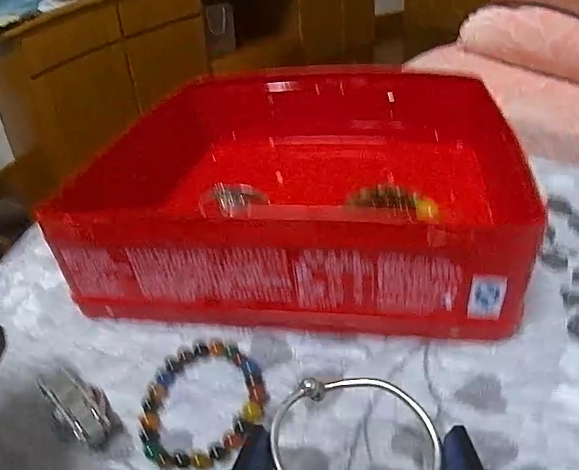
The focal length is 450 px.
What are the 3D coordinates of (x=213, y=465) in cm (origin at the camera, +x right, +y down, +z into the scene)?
(-3.3, 9.0, 16.1)

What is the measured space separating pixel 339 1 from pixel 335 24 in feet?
0.46

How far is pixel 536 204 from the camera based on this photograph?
0.555ft

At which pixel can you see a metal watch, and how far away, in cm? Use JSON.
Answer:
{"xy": [73, 413], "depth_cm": 17.5}

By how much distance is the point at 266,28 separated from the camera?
219.6cm

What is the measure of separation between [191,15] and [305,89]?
5.046ft

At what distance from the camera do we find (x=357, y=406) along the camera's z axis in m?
0.18

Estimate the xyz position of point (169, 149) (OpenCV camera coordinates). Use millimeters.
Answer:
(-96, -70, 349)

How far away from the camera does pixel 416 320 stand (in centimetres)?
19.2

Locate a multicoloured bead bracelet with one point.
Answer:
(148, 416)

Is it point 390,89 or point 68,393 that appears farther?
point 390,89

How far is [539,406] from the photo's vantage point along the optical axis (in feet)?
0.53

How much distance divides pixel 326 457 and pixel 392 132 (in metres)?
0.29

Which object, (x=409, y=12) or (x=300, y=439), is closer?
(x=300, y=439)

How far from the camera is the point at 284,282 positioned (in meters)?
0.20

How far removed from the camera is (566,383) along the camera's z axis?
0.17 m

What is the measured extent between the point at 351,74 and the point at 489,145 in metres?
0.13

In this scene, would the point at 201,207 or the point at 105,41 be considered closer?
the point at 201,207

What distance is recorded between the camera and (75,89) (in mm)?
1377
